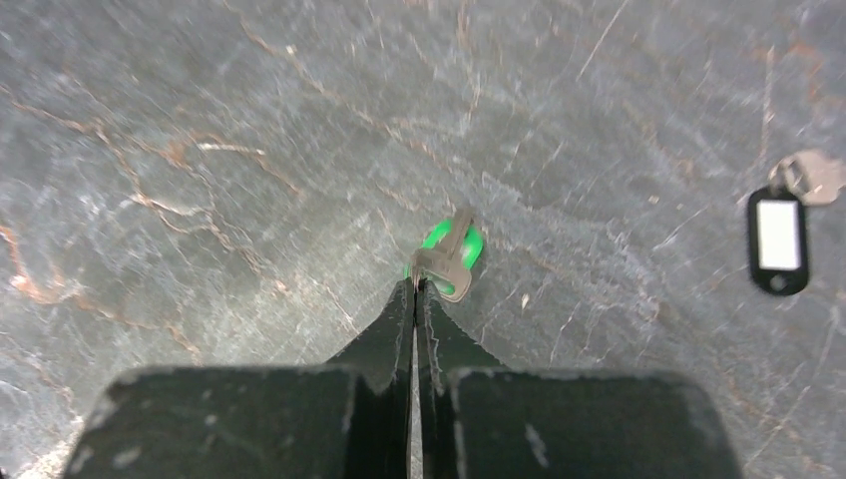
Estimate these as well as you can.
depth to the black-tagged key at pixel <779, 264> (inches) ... 7
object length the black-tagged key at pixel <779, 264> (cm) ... 4
